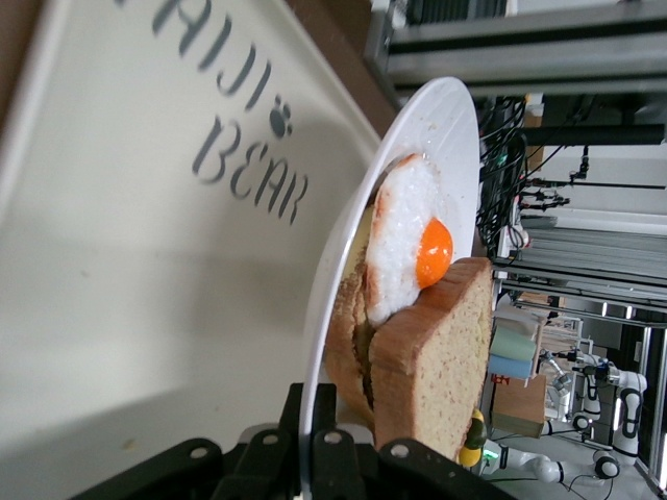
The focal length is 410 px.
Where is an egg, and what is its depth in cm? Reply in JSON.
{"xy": [411, 245], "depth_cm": 16.1}
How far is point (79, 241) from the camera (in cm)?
12.0
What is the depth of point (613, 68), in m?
0.227
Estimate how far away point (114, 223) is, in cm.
12.9
